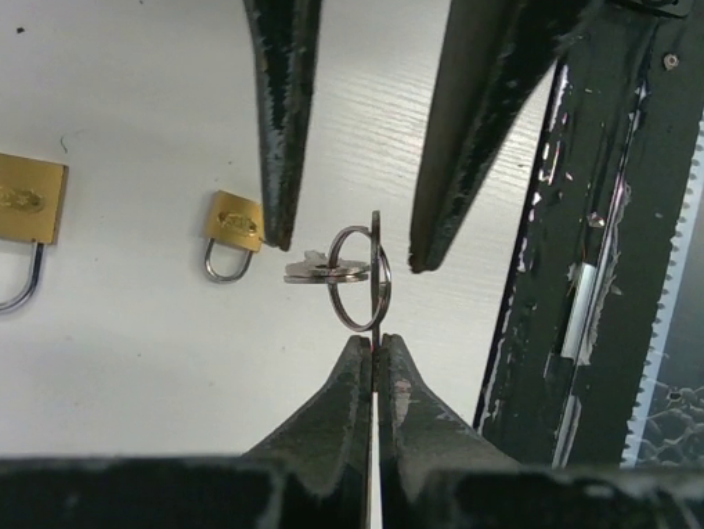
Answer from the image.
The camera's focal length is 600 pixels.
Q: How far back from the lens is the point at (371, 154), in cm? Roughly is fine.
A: 41 cm
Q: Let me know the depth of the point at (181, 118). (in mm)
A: 393 mm
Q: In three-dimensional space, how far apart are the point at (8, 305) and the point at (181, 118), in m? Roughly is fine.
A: 0.16 m
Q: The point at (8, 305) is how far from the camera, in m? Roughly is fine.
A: 0.39 m
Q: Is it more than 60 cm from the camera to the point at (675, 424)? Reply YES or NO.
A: NO
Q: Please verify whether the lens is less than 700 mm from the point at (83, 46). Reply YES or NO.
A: YES
